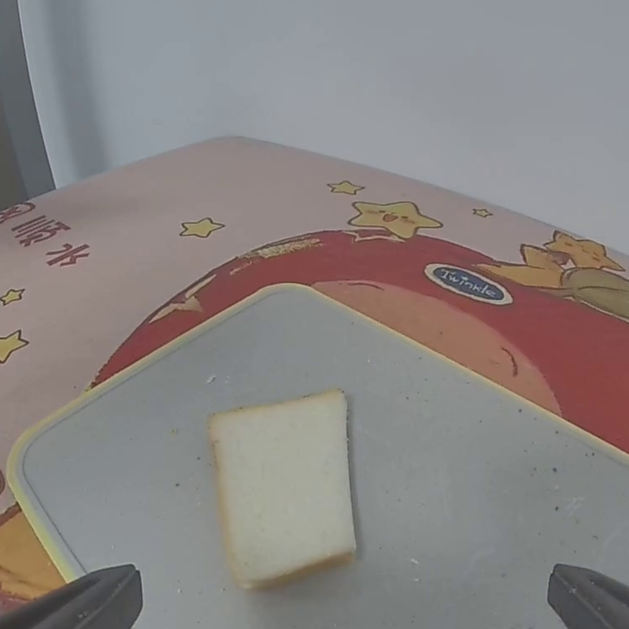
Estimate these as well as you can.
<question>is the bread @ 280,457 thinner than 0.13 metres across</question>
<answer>Yes.</answer>
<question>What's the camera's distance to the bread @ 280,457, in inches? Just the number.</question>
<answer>6.9</answer>
